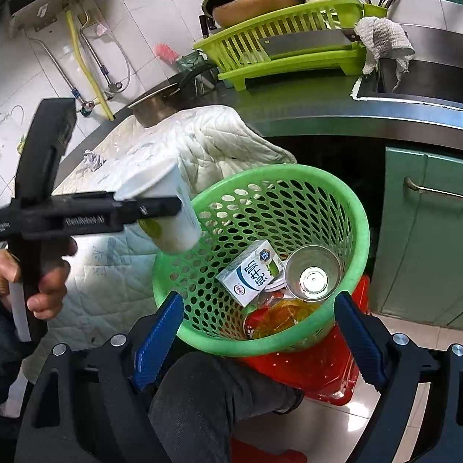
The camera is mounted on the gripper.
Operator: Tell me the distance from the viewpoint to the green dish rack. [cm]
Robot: 37.7
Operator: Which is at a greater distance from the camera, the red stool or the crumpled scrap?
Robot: crumpled scrap
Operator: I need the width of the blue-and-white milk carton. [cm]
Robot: 7.3
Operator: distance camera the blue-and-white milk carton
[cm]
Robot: 37.9
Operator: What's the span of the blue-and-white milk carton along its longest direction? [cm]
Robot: 10.7
